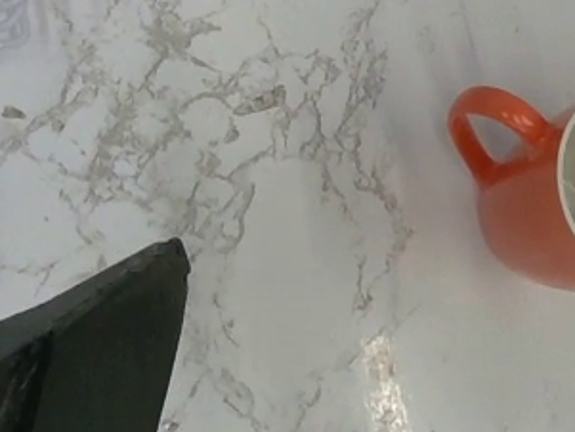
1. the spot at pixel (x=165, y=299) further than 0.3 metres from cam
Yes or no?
no
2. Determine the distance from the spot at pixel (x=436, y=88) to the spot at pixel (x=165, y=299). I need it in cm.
26 centimetres
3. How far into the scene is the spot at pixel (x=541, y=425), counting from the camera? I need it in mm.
355 millimetres
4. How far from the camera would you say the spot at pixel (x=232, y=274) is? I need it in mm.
344 millimetres
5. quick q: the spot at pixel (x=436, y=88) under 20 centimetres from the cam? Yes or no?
no
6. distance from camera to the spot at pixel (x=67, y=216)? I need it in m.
0.34 metres
